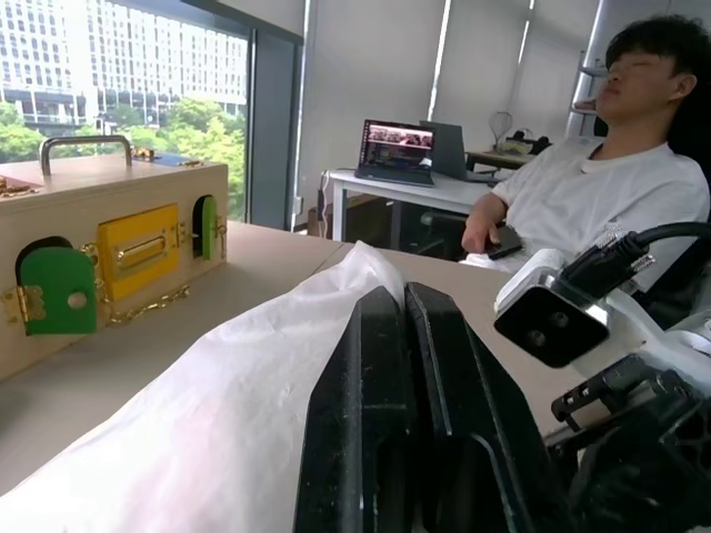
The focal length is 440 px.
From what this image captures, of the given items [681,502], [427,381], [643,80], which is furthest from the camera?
[643,80]

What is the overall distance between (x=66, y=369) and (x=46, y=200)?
13.3 cm

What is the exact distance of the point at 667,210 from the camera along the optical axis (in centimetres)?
83.0

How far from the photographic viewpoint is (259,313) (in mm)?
108

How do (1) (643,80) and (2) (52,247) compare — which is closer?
(2) (52,247)

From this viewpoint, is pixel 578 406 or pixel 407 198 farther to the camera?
pixel 407 198

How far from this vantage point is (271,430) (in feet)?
0.260

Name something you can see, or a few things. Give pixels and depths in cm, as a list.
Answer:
- person [590, 189]: 89.5 cm

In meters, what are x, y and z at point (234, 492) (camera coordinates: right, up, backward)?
(-0.020, -0.036, -0.072)

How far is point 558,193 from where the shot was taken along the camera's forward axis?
0.923 m

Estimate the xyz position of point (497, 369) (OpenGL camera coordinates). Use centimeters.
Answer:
(2.2, -1.5, -6.8)

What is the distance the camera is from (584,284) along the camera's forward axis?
0.568ft

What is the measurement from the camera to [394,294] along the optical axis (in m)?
0.093

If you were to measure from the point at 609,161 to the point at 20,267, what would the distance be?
98.0 cm

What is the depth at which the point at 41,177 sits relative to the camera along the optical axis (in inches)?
14.11

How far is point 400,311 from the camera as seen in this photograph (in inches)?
3.44

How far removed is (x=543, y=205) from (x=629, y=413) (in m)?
0.856

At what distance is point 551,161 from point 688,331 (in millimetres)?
894
